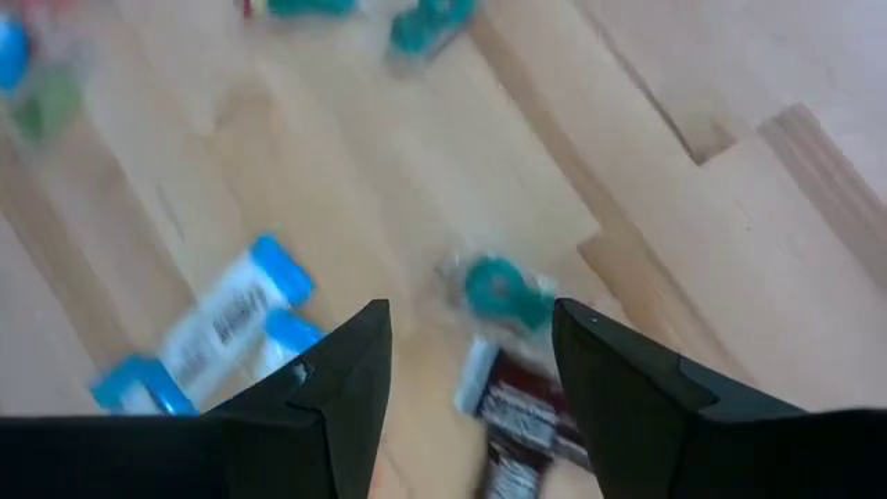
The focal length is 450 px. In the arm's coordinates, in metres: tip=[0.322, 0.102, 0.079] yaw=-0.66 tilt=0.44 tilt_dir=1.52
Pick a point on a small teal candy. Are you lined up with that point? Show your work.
Small teal candy: pixel (503, 300)
Where the gripper would land: (517, 288)
Error right in the image ≈ -0.006 m
Error up in the image ≈ -0.004 m
Image right, in the arm's axes = (cos(yaw), sin(yaw)) = (cos(-0.66), sin(-0.66)) = (0.790, -0.613)
Image up, in the arm's axes = (-sin(yaw), cos(yaw)) = (0.613, 0.790)
Move = error right × image right + error up × image up = -0.006 × (0.790, -0.613) + (-0.004) × (0.613, 0.790) = (-0.007, 0.001) m
New position = tip + move = (0.322, 0.102) + (-0.007, 0.001) = (0.315, 0.103) m
Distance to move = √((-0.007)² + 0.001²) = 0.007 m
Lined up (within 0.02 m)? 0.007 < 0.02, so yes
